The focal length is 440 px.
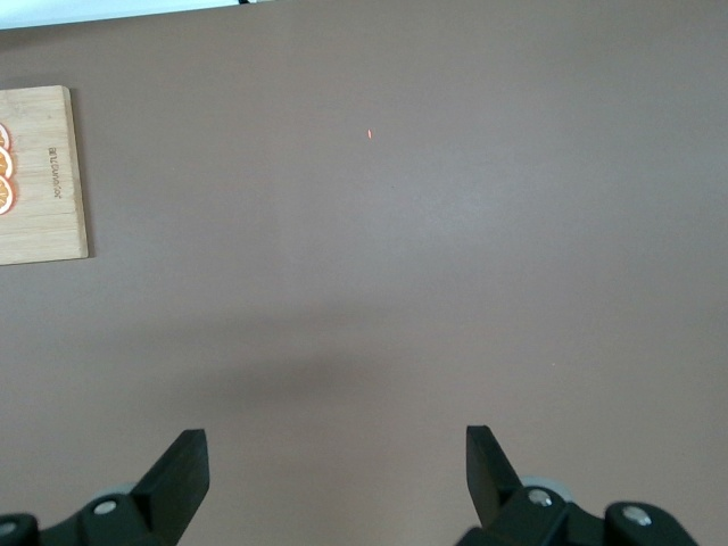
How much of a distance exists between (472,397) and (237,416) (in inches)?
13.62

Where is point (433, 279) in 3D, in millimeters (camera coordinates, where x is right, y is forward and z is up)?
(95, 628, -6)

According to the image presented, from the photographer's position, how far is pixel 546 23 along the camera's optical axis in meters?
0.60

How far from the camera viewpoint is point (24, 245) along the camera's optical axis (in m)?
0.61

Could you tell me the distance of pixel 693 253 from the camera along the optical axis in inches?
24.24

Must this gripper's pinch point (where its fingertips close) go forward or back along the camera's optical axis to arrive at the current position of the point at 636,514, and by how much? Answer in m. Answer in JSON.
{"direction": "back", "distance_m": 0.069}

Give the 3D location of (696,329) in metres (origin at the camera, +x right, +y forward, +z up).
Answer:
(0.470, 0.622, -0.078)

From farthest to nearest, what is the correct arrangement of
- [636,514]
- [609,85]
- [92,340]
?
[92,340] > [609,85] > [636,514]

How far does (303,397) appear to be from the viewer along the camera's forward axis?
25.30 inches

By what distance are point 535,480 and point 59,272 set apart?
75.9 cm

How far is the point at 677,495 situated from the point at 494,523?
2.446 feet

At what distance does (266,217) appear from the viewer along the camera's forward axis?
2.062ft

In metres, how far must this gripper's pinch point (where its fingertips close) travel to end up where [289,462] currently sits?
0.54

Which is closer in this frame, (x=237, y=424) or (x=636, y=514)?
(x=636, y=514)

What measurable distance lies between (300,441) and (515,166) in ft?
1.65

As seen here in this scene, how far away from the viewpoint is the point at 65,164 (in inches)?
24.04

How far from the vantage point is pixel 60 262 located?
63.7 cm

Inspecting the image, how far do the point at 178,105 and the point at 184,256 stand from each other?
216mm

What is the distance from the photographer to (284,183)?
0.62 metres

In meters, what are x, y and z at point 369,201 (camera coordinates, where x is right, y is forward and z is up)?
(0.003, 0.624, 0.103)

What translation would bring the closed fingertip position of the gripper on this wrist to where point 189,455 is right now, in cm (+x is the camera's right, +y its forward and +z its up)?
(-4.5, -2.7, 0.3)

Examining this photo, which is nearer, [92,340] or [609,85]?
[609,85]

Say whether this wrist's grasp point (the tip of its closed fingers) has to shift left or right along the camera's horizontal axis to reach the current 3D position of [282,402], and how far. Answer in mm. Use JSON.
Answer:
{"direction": "left", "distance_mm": 112}

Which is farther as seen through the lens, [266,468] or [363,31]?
[266,468]

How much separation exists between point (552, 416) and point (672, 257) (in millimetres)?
283

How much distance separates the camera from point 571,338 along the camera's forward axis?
62.7cm

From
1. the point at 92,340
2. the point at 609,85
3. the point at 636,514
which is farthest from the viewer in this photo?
the point at 92,340
